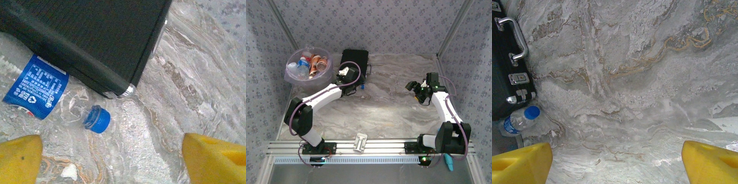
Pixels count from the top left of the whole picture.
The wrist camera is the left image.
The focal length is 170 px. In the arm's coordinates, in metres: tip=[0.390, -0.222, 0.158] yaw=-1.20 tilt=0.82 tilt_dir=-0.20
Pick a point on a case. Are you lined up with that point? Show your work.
Case: at (75, 17)
Going straight down, the gripper lands at: (54, 128)
Error right in the image ≈ 0.000 m
Error up in the image ≈ 0.116 m
Image right, in the arm's axes = (cos(yaw), sin(yaw)) = (cos(-1.20), sin(-1.20)) = (0.362, -0.932)
Image up, in the arm's axes = (-sin(yaw), cos(yaw)) = (0.932, 0.362)
Move = error right * image right + error up * image up = 0.000 * (0.362, -0.932) + 0.116 * (0.932, 0.362) = (0.108, 0.042) m
New position = tip + move = (0.390, -0.222) + (0.108, 0.042) = (0.498, -0.180) m
Distance to move = sqrt(0.108^2 + 0.042^2) = 0.116 m
Lined up (within 0.02 m)? 0.116 >= 0.02, so no
